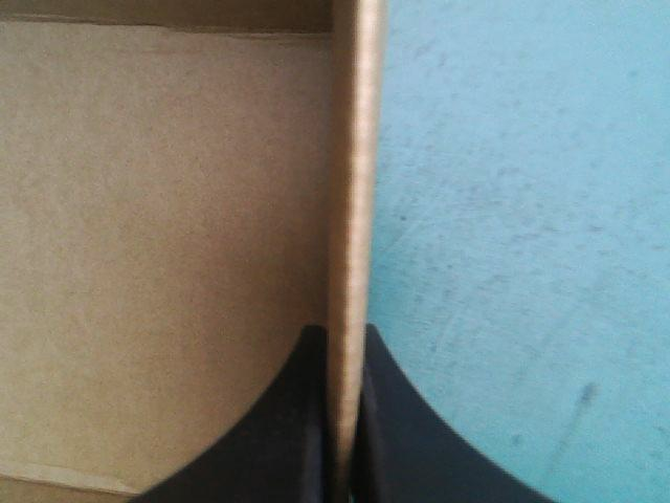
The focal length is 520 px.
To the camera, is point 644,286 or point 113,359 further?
point 644,286

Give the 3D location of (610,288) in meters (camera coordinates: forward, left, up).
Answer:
(0.235, -0.125, -0.028)

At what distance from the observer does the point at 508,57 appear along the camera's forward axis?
0.737ft

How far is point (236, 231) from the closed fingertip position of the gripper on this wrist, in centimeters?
7.0

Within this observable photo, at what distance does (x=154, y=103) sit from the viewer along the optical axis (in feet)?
0.557

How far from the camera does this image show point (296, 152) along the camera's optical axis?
16.8 cm

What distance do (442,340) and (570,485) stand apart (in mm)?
91

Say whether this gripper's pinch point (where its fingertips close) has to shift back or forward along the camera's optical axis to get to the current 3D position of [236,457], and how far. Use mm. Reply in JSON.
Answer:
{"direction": "back", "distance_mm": 53}

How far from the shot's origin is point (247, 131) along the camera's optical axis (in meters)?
0.168

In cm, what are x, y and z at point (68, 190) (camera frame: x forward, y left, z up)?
(17.8, 9.0, 1.3)

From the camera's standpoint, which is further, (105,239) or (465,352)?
(465,352)

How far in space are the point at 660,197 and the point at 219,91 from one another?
195 millimetres

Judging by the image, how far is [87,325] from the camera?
18.8 centimetres

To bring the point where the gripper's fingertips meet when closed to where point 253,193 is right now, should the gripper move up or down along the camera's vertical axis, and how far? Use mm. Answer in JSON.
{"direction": "up", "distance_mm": 43}

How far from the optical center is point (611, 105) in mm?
228

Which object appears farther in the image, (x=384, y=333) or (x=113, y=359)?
(x=384, y=333)

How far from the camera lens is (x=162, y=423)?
0.635 feet

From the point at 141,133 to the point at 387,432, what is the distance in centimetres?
13.3

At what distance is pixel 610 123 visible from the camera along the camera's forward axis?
0.749 ft

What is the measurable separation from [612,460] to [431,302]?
4.43 inches

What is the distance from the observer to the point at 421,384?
237mm

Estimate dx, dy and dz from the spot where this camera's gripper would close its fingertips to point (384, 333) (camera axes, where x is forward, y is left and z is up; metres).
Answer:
(0.112, -0.022, -0.016)

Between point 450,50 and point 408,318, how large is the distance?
0.389 feet

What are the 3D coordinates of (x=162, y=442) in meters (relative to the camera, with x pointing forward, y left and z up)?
(0.195, 0.064, -0.081)
